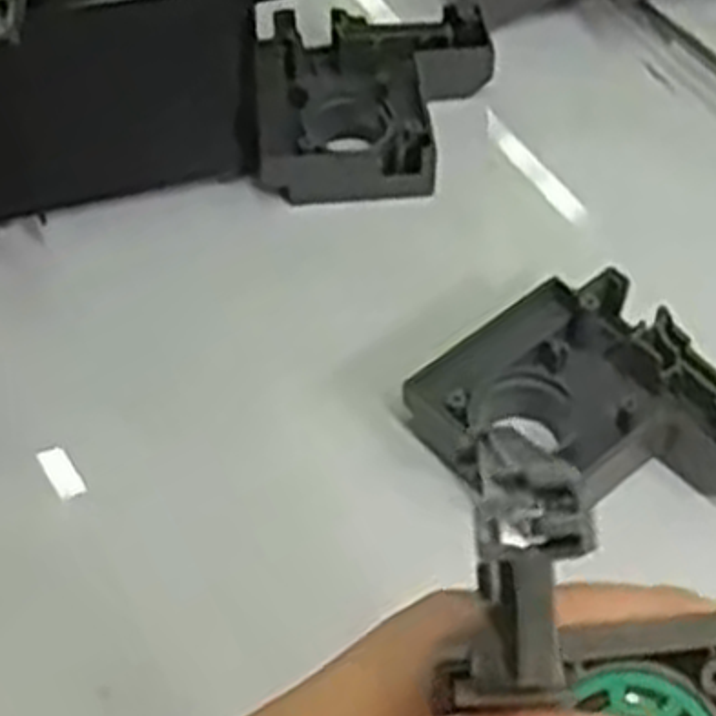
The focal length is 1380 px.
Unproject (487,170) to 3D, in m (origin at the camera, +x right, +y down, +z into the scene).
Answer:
(0.043, -0.062, 0.462)

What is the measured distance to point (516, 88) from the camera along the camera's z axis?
0.49 meters

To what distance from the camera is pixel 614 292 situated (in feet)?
1.35

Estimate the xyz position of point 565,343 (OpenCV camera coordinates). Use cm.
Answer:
(6.2, -0.4, 40.8)

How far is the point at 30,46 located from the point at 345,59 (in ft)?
0.46

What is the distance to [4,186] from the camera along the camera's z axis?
0.44m

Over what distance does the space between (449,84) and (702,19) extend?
11.0 cm

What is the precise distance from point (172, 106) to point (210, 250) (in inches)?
1.89

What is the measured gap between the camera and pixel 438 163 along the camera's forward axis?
0.46 m

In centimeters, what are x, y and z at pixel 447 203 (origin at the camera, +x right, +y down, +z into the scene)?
(3.0, -5.1, 45.6)

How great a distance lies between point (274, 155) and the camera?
0.45m

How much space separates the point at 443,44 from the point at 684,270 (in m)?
0.12

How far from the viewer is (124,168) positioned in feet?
1.47

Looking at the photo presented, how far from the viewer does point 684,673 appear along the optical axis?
0.657 feet

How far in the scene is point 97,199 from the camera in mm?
458

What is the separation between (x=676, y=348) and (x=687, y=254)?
0.05 meters

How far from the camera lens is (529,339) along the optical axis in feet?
1.33
